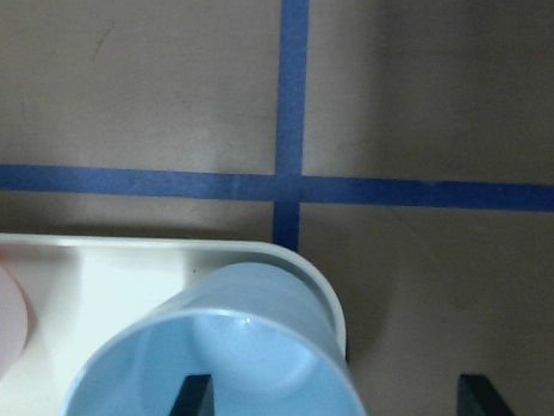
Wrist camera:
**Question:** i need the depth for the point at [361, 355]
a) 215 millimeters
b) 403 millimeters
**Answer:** a

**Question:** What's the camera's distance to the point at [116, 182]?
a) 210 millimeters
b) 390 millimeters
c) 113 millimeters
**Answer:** a

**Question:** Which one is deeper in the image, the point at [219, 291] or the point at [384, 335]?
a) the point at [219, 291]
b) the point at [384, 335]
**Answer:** b

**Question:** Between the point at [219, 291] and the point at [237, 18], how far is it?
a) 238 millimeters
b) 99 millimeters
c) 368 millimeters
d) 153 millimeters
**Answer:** b

